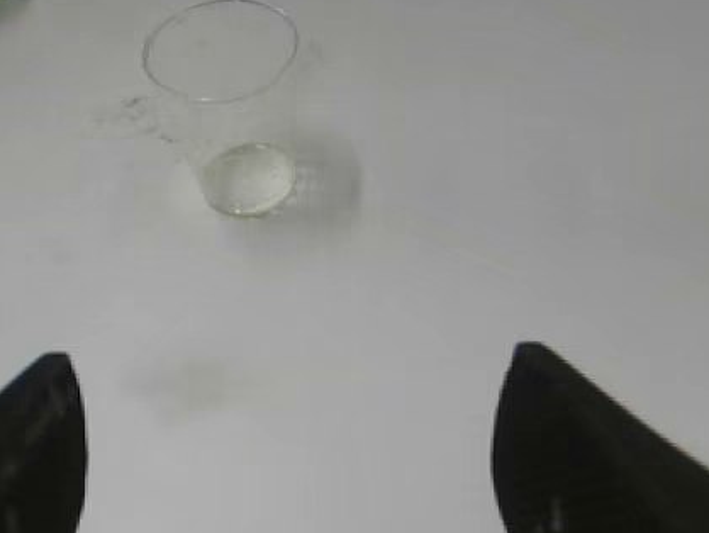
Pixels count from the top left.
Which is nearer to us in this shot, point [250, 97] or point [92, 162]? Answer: Point [250, 97]
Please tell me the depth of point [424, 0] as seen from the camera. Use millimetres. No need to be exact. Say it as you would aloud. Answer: Five hundred thirty-one millimetres
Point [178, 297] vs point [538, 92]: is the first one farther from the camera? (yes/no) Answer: No
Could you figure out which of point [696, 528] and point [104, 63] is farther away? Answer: Point [104, 63]
